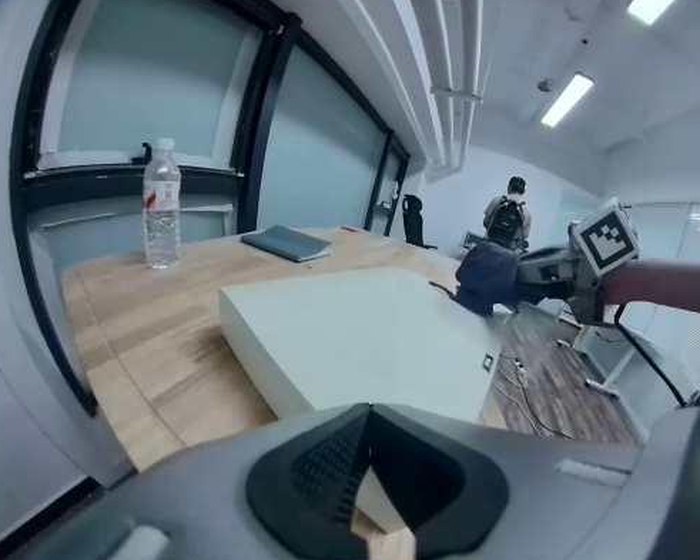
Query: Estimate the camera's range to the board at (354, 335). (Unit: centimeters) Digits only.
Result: 17.9
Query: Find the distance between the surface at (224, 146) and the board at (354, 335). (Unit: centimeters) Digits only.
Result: 111.6
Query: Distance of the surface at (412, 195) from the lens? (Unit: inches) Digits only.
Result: 77.8
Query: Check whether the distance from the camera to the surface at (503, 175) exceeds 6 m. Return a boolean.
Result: false
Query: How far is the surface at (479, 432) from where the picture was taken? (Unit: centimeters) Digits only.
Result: 6.0
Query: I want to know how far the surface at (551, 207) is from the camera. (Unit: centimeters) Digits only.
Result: 293.4
